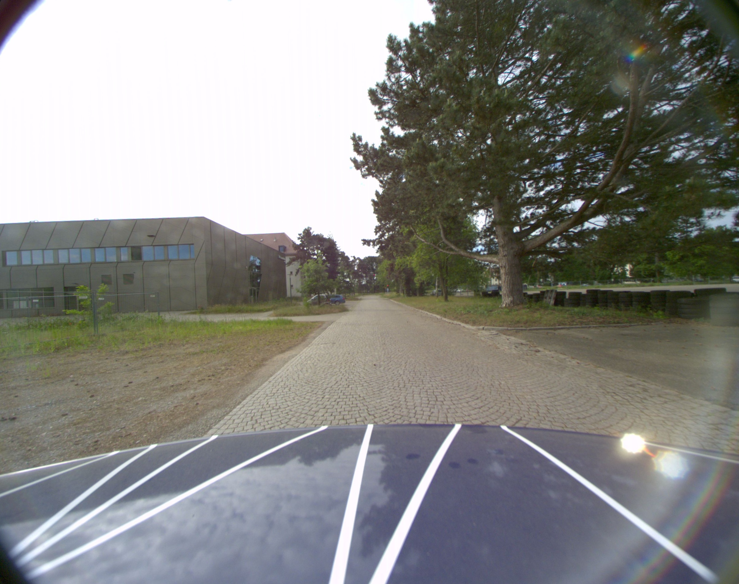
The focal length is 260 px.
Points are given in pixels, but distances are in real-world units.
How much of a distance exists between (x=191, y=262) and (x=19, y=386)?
25684mm

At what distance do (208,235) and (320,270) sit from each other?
14090mm

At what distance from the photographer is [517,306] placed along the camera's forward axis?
12.1 metres

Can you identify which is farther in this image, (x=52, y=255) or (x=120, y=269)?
(x=52, y=255)

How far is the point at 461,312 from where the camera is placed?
14847 millimetres

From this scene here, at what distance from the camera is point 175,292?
2744 centimetres

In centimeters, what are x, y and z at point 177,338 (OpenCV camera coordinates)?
(-825, 183, 1107)

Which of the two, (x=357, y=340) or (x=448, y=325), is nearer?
(x=357, y=340)

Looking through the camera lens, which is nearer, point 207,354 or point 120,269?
point 207,354

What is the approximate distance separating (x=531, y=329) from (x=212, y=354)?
1045 cm

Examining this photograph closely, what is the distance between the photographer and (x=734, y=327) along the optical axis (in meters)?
7.84

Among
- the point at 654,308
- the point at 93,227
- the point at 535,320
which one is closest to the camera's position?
the point at 535,320

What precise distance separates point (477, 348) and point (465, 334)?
8.44ft

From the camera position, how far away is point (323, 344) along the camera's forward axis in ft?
28.2

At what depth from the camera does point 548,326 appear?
30.3 ft

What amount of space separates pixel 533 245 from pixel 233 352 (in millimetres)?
13010

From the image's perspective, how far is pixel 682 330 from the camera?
8377mm

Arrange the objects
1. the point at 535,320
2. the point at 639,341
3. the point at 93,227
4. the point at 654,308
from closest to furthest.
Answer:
the point at 639,341
the point at 535,320
the point at 654,308
the point at 93,227

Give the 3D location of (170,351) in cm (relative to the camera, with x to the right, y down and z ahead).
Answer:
(-644, 181, 833)

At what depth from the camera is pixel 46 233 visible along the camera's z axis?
2722 cm

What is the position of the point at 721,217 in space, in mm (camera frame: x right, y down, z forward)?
(6318, -1398, 4679)

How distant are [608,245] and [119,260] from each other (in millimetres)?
39221

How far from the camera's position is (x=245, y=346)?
29.1 ft
